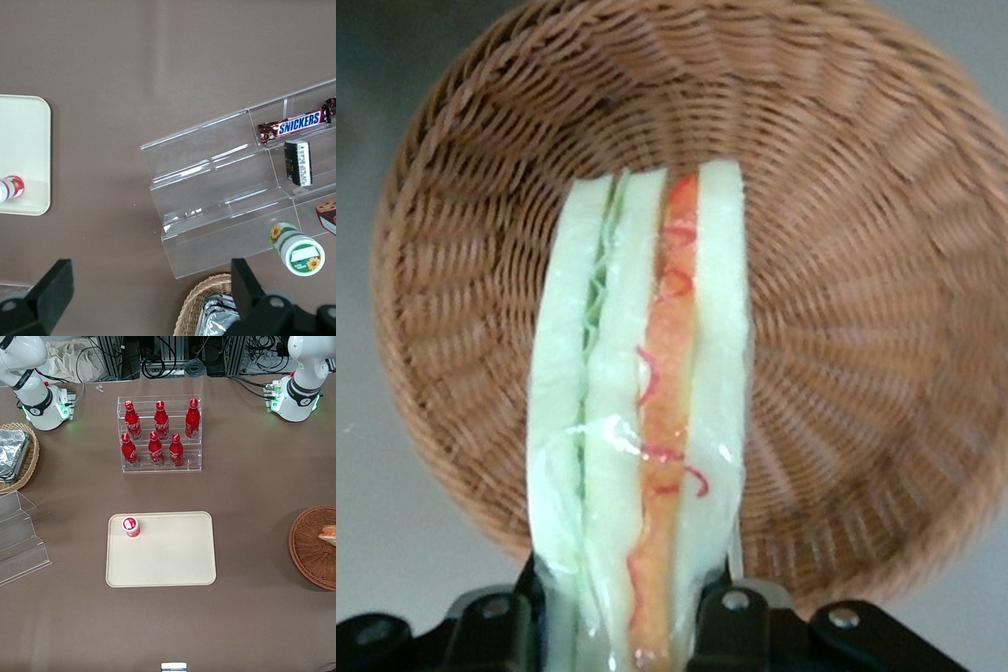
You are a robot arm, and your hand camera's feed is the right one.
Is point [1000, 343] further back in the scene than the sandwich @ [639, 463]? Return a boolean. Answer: true
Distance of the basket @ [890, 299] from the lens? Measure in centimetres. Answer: The depth is 28.7 cm.
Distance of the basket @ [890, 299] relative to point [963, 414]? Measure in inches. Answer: That's roughly 2.3 in.
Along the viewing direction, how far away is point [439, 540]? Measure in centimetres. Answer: Estimated at 41.6 cm.
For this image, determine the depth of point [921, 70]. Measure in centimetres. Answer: 21.9 cm or so.
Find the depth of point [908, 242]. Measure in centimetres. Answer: Somewhere near 27.7 cm.
